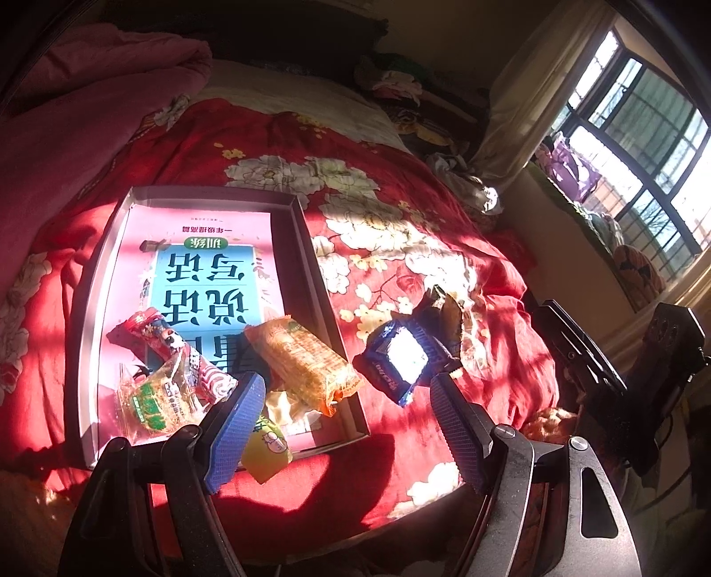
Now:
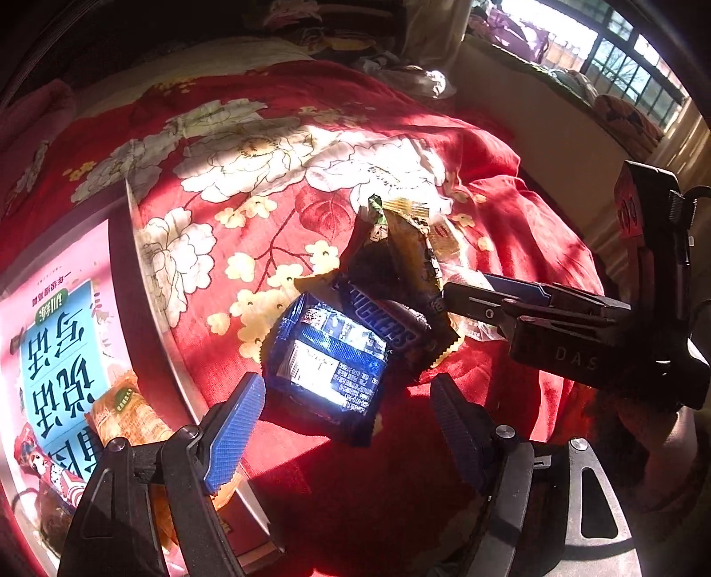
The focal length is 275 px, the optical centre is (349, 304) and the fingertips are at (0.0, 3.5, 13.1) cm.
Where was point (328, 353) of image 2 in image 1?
[404, 350]
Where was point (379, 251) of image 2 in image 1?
[434, 313]
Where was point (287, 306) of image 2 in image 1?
[384, 322]
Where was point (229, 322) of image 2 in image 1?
[353, 317]
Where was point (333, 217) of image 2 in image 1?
[414, 288]
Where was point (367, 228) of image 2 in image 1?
[429, 301]
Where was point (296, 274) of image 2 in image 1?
[391, 308]
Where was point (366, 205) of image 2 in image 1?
[431, 288]
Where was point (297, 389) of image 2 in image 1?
[387, 360]
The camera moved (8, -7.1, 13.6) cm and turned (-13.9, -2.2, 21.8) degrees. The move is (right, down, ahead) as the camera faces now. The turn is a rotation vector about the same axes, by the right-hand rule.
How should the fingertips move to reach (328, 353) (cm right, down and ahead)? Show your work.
Match in image 1: (404, 350)
Lens distortion: small
With the camera's turn undone = (404, 350) rotated by (13.9, 2.2, -21.8) degrees = (415, 259)
Shift in y = 259 − 353 = -94 px
Pixels from centre = 259 − 304 = -45 px
Depth = (focal length × move down − pixels from centre × move ahead) / shift = (275 × (-7.1) − (-45) × 13.6) / (-94) = (-1952.5 − (-612)) / (-94) = -1340.5 / (-94) = 14.3 cm
Right of the camera = (x − centre x) × depth / focal length = (328 − 349) × 14.3 / 275 = -1.1 cm
Down from the camera = (y − centre y) × depth / focal length = (353 − 304) × 14.3 / 275 = 2.5 cm
From the fingertips = (right, down, depth) − fingertips = (-1.1, 2.5, 14.3) − (0.0, 3.5, 13.1) = (-1.1, -1.0, 1.2) cm
If I closed now, would that point be between the fingertips? maybe
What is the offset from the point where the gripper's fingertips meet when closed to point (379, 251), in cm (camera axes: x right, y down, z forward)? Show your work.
Match in image 1: (434, 313)
Lens distortion: too large to triangulate
Depth ≈ 18.0 cm
Right of the camera = (x − centre x) × depth / focal length = (379 − 349) × 18.0 / 275 = 2.0 cm
Down from the camera = (y − centre y) × depth / focal length = (251 − 304) × 18.0 / 275 = -3.5 cm
From the fingertips = (right, down, depth) − fingertips = (2.0, -3.5, 18.0) − (0.0, 3.5, 13.1) = (2.0, -7.0, 4.9) cm
If I closed now, would that point be between the fingertips? no
